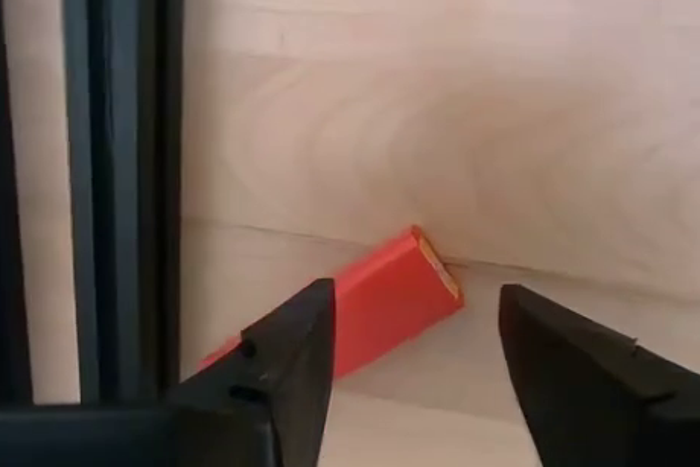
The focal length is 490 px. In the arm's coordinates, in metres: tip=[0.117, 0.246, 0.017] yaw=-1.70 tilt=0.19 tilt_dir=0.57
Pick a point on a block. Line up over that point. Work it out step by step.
Block: pixel (350, 309)
Spot straight below the gripper: (425, 286)
Offset right in the picture ~ -0.019 m
Offset up in the picture ~ -0.007 m
Picture right, in the arm's axes = (cos(yaw), sin(yaw)) = (cos(-1.70), sin(-1.70)) = (-0.129, -0.992)
Picture up, in the arm's axes = (-sin(yaw), cos(yaw)) = (0.992, -0.129)
Move = offset right * picture right + offset up * picture up = -0.019 * (-0.129, -0.992) + (-0.007) * (0.992, -0.129) = (-0.004, 0.020) m
New position = tip + move = (0.117, 0.246) + (-0.004, 0.020) = (0.113, 0.266) m
Length of the move = sqrt((-0.004)**2 + 0.020**2) = 0.02040 m
Lined up to begin with (within 0.02 m)? 0.02040 >= 0.02, so no
